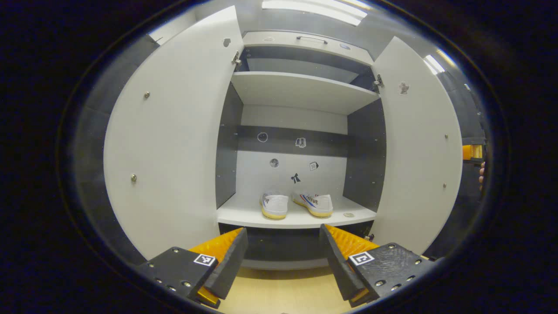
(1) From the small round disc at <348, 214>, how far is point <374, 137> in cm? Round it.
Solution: The small round disc at <348, 214> and point <374, 137> sit about 33 cm from each other.
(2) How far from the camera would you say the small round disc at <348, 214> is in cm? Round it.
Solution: The small round disc at <348, 214> sits 40 cm from the camera.
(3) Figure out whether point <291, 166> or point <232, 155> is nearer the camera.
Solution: When point <232, 155> and point <291, 166> are compared by distance to the camera, the closer is point <232, 155>.
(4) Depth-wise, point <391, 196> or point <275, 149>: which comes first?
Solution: For point <391, 196> versus point <275, 149>, closer to the camera is point <391, 196>.
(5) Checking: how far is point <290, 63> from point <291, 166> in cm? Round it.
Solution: Going straight from point <290, 63> to point <291, 166> covers 52 cm.
